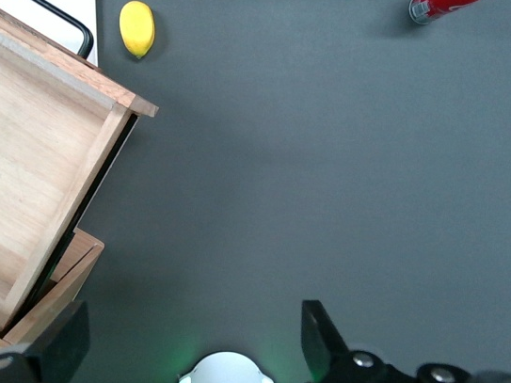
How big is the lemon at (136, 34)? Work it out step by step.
Actual size ≈ 8.7 cm
Edges: (136, 0), (136, 56)
Size in the image = 56 - 0 = 56 px
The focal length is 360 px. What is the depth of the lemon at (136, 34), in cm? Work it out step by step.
Depth = focal length × actual size / size in the image = 360 × 8.7 / 56 = 55.9 cm
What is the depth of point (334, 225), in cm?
67.9
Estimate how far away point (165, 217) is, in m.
0.67
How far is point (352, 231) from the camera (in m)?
0.68
